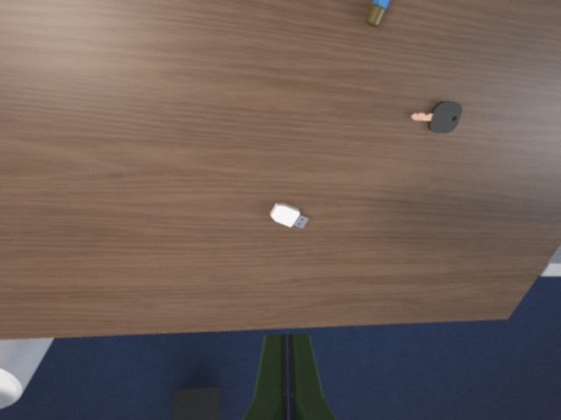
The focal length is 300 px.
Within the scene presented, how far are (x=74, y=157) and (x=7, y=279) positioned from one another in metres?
0.146

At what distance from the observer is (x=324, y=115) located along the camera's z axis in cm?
24.1

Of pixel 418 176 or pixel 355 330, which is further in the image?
pixel 355 330

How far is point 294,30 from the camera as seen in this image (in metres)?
0.209

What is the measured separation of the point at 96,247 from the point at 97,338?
122.8 cm

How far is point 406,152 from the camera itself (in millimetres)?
269

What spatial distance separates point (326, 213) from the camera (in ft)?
0.951

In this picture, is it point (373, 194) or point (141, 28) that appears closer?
point (141, 28)

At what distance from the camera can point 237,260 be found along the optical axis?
0.993ft

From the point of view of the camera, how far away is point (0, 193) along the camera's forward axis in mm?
236

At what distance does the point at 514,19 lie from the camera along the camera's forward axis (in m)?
0.226

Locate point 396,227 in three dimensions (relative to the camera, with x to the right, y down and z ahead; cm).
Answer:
(12.0, 1.8, 31.1)

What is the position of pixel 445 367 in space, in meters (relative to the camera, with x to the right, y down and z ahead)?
(0.958, 0.912, 1.748)

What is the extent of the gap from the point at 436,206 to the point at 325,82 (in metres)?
0.173

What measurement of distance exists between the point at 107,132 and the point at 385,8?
0.215 m

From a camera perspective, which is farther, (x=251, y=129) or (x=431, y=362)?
(x=431, y=362)

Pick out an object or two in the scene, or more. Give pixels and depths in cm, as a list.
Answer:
- USB stick (288, 215): 27.4 cm
- key (441, 116): 25.2 cm

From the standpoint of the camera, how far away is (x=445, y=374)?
1794 mm
